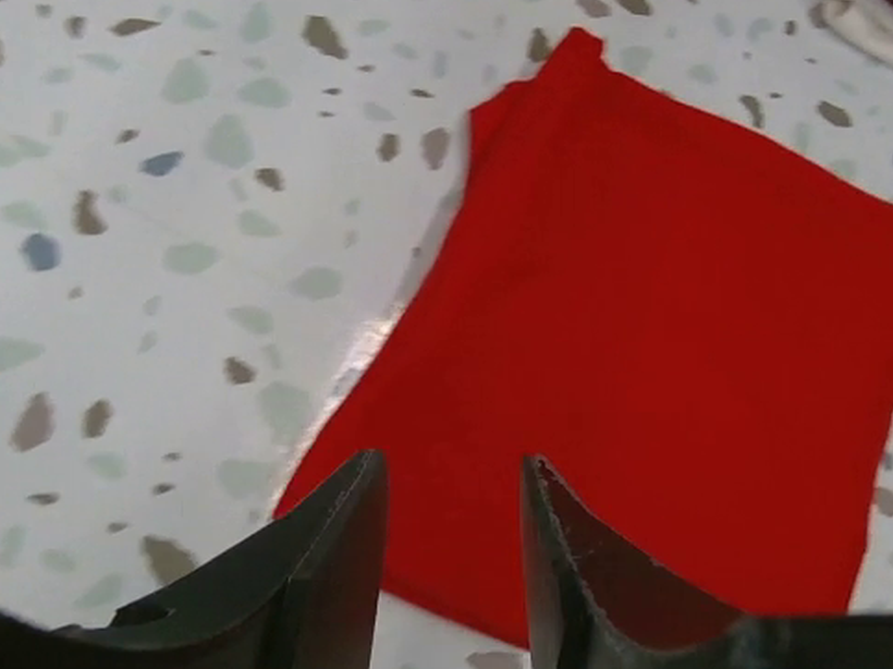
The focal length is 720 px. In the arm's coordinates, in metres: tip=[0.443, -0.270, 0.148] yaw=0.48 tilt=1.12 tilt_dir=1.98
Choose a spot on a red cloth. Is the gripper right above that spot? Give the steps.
Red cloth: at (660, 305)
Where the gripper would land: (410, 504)
Error right in the image ≈ 0.106 m
Error up in the image ≈ 0.087 m
Image right, in the arm's axes = (cos(yaw), sin(yaw)) = (cos(0.48), sin(0.48)) = (0.887, 0.462)
Image up, in the arm's axes = (-sin(yaw), cos(yaw)) = (-0.462, 0.887)
Move = error right × image right + error up × image up = 0.106 × (0.887, 0.462) + 0.087 × (-0.462, 0.887) = (0.054, 0.126) m
Target = tip + move = (0.443, -0.270) + (0.054, 0.126) = (0.497, -0.144) m
Distance to move = √(0.054² + 0.126²) = 0.137 m
Lined up (within 0.02 m)? 0.137 ≥ 0.02, so no
